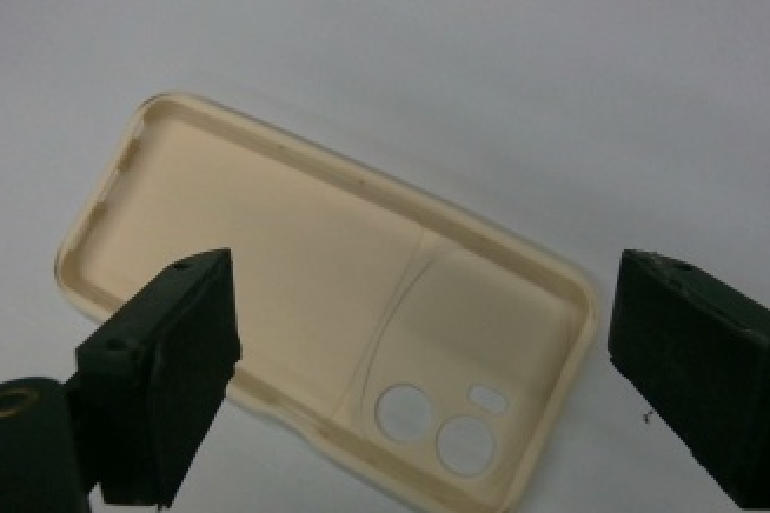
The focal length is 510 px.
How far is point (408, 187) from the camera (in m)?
0.172
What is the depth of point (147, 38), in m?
0.196
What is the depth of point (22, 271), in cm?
18.5
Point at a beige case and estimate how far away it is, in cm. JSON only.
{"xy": [417, 321], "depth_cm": 16.4}
